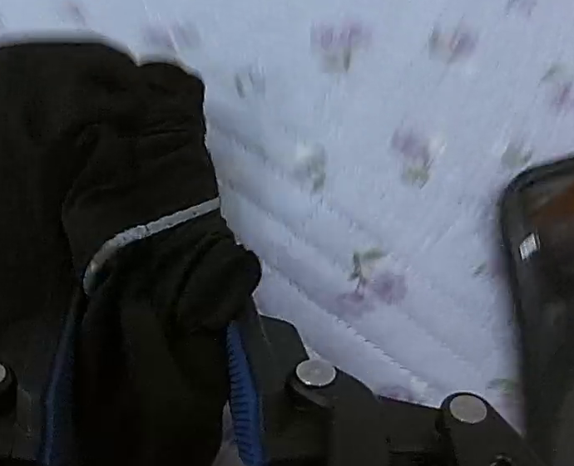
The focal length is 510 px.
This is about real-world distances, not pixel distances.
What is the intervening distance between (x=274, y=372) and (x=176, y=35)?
0.12 meters

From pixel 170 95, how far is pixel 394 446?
0.10 metres

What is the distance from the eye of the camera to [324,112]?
0.15 metres

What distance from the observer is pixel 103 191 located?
11.1cm

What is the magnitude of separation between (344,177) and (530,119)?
68 mm

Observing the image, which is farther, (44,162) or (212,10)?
(212,10)

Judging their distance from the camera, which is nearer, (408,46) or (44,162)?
(44,162)

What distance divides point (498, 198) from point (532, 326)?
1.58 inches

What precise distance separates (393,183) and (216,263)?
6.7 centimetres

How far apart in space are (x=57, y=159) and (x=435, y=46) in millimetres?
124

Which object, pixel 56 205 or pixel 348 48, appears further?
pixel 348 48

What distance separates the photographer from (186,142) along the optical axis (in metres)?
0.12

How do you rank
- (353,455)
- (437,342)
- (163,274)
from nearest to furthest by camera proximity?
(353,455)
(163,274)
(437,342)

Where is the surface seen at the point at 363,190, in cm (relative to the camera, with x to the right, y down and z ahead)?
(2.3, -1.2, 15.1)

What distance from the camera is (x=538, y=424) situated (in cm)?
13.4

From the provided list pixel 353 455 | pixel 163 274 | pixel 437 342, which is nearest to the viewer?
pixel 353 455

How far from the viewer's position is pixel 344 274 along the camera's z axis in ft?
0.48

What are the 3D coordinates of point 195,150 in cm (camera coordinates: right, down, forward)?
(-2.2, -2.0, 12.2)

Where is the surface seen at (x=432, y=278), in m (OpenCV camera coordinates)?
(0.043, 0.014, 0.147)

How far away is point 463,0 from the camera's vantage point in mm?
163

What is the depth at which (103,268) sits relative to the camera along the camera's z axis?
4.09 inches

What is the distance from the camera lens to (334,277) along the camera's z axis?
14.6cm

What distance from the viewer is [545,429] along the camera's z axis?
13.3 centimetres
